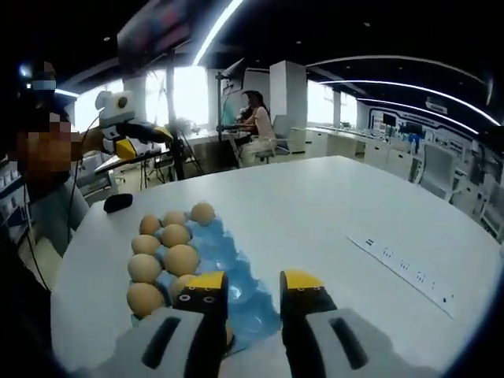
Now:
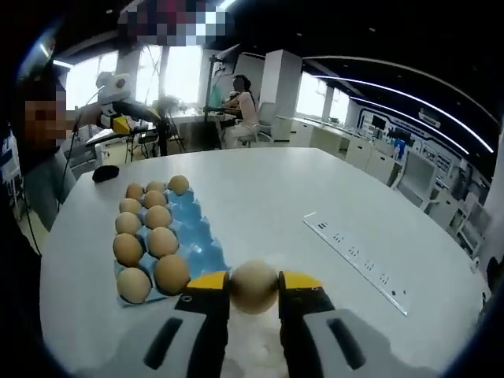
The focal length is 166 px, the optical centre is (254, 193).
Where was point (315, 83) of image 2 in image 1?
[321, 89]
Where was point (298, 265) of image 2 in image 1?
[351, 294]
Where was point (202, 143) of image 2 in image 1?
[219, 163]
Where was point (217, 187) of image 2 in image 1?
[246, 211]
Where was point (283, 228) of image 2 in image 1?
[329, 252]
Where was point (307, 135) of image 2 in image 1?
[323, 144]
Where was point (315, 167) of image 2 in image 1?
[343, 176]
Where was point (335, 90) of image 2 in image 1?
[342, 94]
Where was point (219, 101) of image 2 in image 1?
[231, 119]
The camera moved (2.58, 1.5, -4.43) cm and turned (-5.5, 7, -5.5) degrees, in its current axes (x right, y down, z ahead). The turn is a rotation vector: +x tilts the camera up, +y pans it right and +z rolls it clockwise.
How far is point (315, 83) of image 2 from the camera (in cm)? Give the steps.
Same point in image 1: (321, 89)
Lens distortion: too large to triangulate
Depth ≈ 462.0 cm
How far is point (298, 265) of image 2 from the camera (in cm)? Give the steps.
Same point in image 1: (351, 294)
Lens distortion: too large to triangulate
Depth ≈ 22.1 cm
